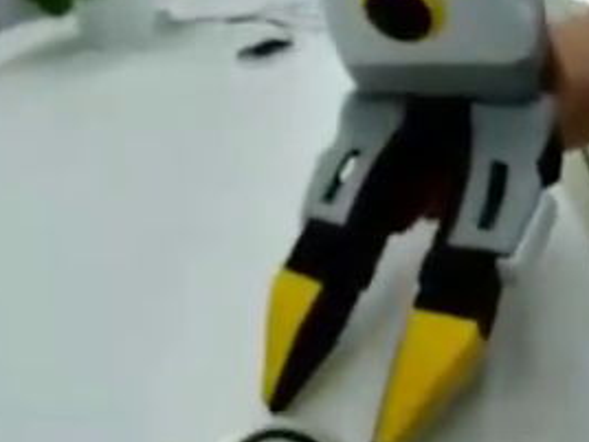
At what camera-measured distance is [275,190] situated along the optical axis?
29.2 centimetres

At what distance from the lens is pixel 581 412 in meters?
0.15

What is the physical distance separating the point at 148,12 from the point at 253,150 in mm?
508

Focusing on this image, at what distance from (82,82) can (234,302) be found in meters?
0.43

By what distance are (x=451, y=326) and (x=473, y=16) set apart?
0.313ft

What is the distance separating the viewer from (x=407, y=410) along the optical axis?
123 mm

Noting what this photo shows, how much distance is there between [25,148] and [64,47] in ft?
1.60

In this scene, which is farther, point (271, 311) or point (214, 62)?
point (214, 62)

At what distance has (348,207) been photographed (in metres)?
0.17

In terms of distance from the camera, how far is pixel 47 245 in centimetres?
23.5

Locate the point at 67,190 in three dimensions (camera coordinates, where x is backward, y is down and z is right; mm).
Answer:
(-288, -22, -152)

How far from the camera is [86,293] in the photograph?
0.20 m

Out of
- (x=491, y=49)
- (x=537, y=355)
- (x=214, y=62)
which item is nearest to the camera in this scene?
(x=491, y=49)

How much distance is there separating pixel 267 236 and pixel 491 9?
6.41 inches

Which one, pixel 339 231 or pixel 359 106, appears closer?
pixel 339 231

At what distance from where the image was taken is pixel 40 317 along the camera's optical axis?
0.19 metres

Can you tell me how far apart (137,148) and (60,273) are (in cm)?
15.4

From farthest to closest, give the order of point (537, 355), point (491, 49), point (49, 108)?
point (49, 108) > point (537, 355) > point (491, 49)

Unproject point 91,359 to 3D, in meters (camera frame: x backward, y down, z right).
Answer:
(-0.170, 0.055, -0.082)

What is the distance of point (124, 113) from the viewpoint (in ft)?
1.36

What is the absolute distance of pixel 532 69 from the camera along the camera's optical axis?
0.456 ft

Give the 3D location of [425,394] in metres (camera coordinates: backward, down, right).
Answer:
(-0.123, 0.049, 0.038)

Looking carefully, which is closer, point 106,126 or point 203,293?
point 203,293
